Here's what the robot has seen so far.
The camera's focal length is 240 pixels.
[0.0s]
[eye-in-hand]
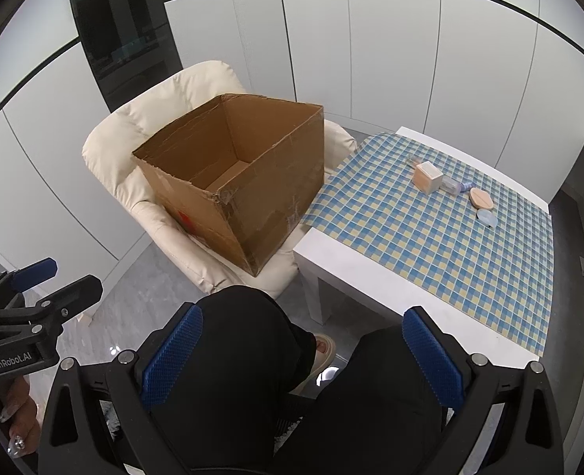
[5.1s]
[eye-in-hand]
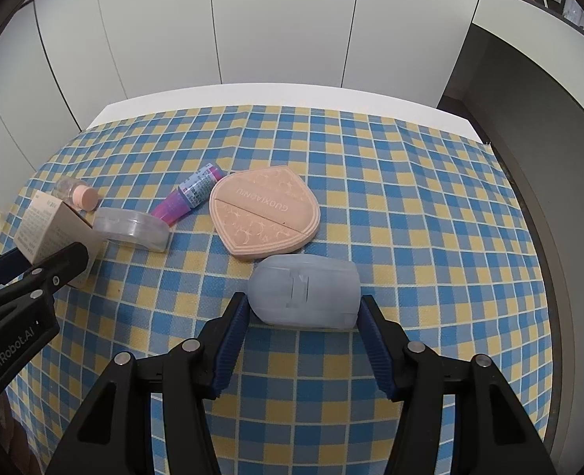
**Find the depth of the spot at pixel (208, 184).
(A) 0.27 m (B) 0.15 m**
(B)

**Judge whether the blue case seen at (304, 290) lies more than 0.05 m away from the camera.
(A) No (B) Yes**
(B)

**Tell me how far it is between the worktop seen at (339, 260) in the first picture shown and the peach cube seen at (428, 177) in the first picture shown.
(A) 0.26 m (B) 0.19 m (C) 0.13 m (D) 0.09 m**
(A)

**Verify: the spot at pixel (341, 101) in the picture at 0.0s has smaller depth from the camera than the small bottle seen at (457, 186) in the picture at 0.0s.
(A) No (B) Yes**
(A)

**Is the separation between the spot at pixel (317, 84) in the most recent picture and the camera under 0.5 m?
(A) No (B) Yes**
(A)

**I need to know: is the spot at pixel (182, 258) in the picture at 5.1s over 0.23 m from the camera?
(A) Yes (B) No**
(B)

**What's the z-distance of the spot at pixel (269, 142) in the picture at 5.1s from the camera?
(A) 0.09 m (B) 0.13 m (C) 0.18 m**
(C)

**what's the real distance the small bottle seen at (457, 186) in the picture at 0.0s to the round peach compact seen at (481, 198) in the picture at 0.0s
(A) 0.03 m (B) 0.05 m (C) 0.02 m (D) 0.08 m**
(D)

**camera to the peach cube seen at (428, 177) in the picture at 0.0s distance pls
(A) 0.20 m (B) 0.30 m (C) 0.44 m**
(C)

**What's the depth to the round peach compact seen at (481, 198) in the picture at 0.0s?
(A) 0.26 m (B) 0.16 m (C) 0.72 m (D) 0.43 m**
(D)

